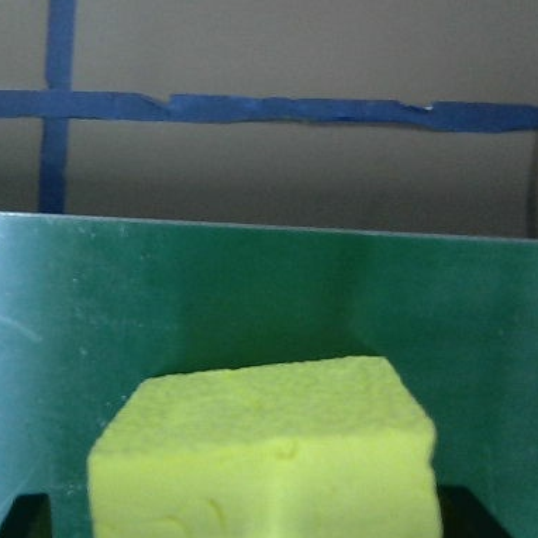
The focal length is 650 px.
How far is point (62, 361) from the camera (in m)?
0.170
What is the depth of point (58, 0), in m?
0.234
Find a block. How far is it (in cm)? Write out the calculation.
Position in the image: (264, 483)
Opposite edges: (91, 512), (434, 478)
Size in the image = √((434 - 91)² + (512 - 478)²) = 345 px
Real size ≈ 6.7 cm
Depth = focal length · real size / size in the image = 650 · 6.7 / 345 = 12.6 cm
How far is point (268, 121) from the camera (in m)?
0.227
